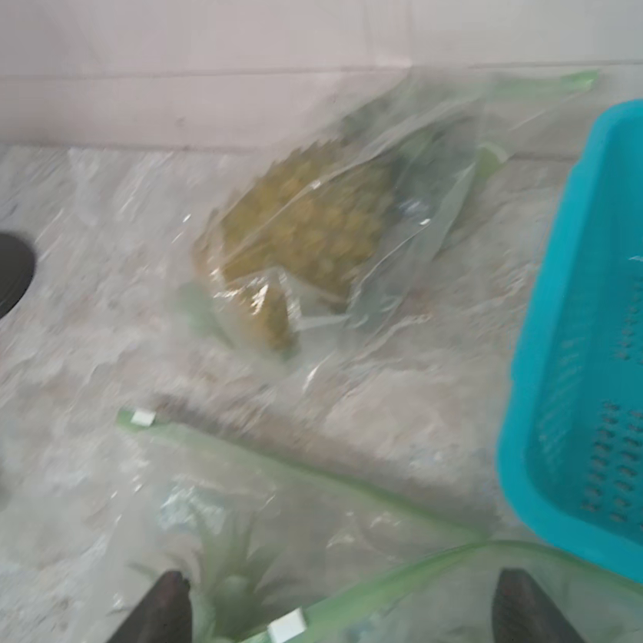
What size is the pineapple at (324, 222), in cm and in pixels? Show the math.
Real size ≈ 14.8 cm
Edge pixels: (223, 309), (390, 167)
Apparent size = √((390 − 223)² + (309 − 167)²) = 219 px
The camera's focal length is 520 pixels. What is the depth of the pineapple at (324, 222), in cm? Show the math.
Distance from the camera = focal length × real size / apparent size = 520 × 14.8 / 219 = 35.1 cm
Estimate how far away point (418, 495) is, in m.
0.336
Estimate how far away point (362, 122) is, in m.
0.405
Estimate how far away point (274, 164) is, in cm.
37.8
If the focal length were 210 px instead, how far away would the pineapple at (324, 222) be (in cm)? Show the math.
Distance from the camera = focal length × real size / apparent size = 210 × 14.8 / 219 = 14.2 cm
